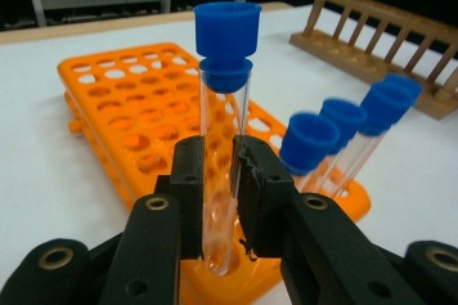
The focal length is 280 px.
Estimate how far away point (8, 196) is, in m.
0.199
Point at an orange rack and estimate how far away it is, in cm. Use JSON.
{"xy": [131, 95], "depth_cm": 22.1}
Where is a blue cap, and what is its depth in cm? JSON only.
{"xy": [311, 138], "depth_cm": 9.6}
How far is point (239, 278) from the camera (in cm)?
12.4
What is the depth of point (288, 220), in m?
0.073
